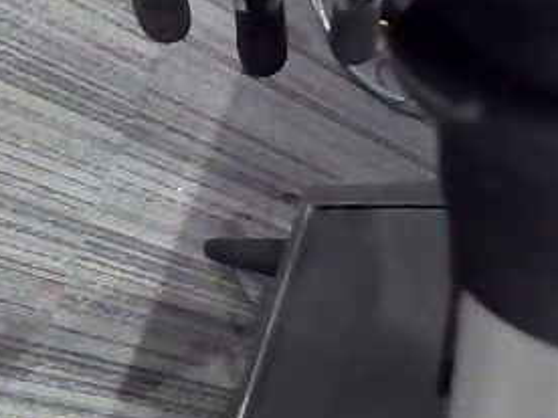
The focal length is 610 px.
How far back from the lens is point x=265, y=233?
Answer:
68.8 cm
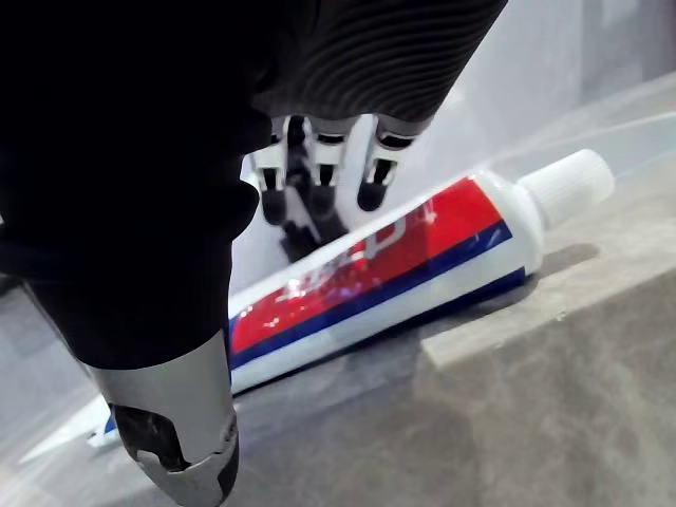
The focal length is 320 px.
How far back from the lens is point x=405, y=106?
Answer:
7.4 cm
